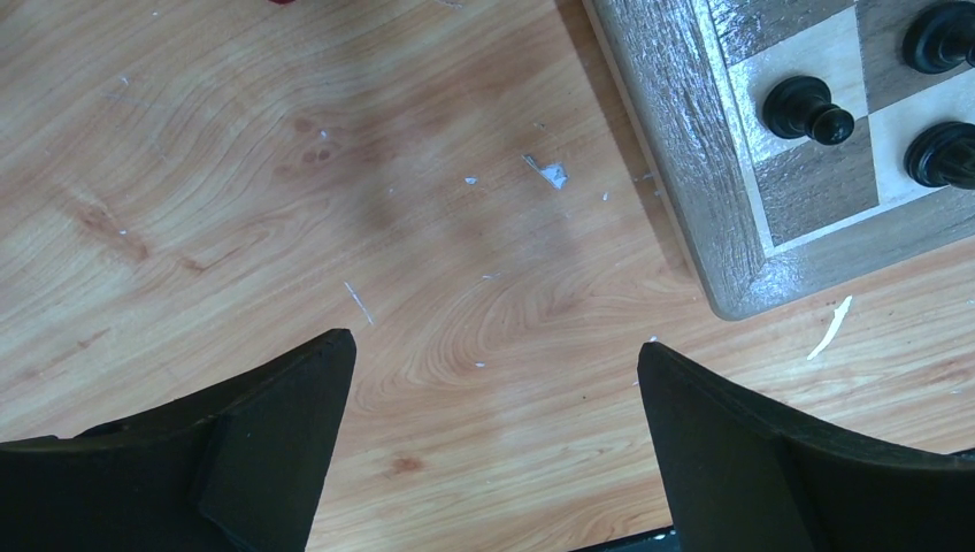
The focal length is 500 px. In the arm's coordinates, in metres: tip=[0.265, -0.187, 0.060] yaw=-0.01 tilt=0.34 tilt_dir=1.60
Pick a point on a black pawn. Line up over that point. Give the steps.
Black pawn: pixel (800, 114)
Going straight down, the gripper lands at: (498, 263)
Gap right in the image ~ 0.075 m
Gap up in the image ~ 0.067 m
Image right, in the arm's axes = (cos(yaw), sin(yaw)) = (cos(-0.01), sin(-0.01)) = (1.000, -0.010)
Image up, in the arm's axes = (-sin(yaw), cos(yaw)) = (0.010, 1.000)
Move = gap right * image right + gap up * image up = 0.075 * (1.000, -0.010) + 0.067 * (0.010, 1.000) = (0.076, 0.066) m
New position = tip + move = (0.265, -0.187) + (0.076, 0.066) = (0.341, -0.121) m
Distance to move = sqrt(0.076**2 + 0.066**2) = 0.101 m
Lined up to begin with (within 0.02 m)? 0.101 >= 0.02, so no
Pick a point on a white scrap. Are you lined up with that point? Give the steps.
White scrap: pixel (841, 311)
Going straight down, the gripper lands at: (498, 263)
Gap right in the image ~ 0.139 m
Gap up in the image ~ -0.019 m
Image right, in the arm's axes = (cos(yaw), sin(yaw)) = (cos(-0.01), sin(-0.01)) = (1.000, -0.010)
Image up, in the arm's axes = (-sin(yaw), cos(yaw)) = (0.010, 1.000)
Move = gap right * image right + gap up * image up = 0.139 * (1.000, -0.010) + (-0.019) * (0.010, 1.000) = (0.139, -0.020) m
New position = tip + move = (0.265, -0.187) + (0.139, -0.020) = (0.404, -0.207) m
Distance to move = sqrt(0.139**2 + (-0.020)**2) = 0.140 m
Lined up (within 0.02 m)? 0.140 >= 0.02, so no
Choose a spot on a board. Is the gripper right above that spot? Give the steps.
Board: pixel (804, 213)
Going straight down, the gripper lands at: (498, 263)
Gap right in the image ~ 0.092 m
Gap up in the image ~ 0.035 m
Image right, in the arm's axes = (cos(yaw), sin(yaw)) = (cos(-0.01), sin(-0.01)) = (1.000, -0.010)
Image up, in the arm's axes = (-sin(yaw), cos(yaw)) = (0.010, 1.000)
Move = gap right * image right + gap up * image up = 0.092 * (1.000, -0.010) + 0.035 * (0.010, 1.000) = (0.092, 0.034) m
New position = tip + move = (0.265, -0.187) + (0.092, 0.034) = (0.357, -0.153) m
Distance to move = sqrt(0.092**2 + 0.034**2) = 0.098 m
Lined up (within 0.02 m)? 0.098 >= 0.02, so no
